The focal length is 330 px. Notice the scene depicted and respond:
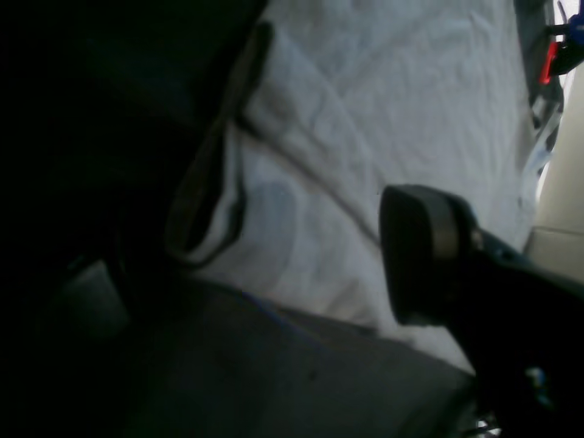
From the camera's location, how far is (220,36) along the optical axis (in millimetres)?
120

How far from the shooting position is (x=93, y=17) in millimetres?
92

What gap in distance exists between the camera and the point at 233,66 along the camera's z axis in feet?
0.415

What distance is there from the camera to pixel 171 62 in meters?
0.111

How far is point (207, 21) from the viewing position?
11.5 cm

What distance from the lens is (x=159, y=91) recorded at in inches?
4.36

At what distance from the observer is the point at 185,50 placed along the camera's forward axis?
0.113 m
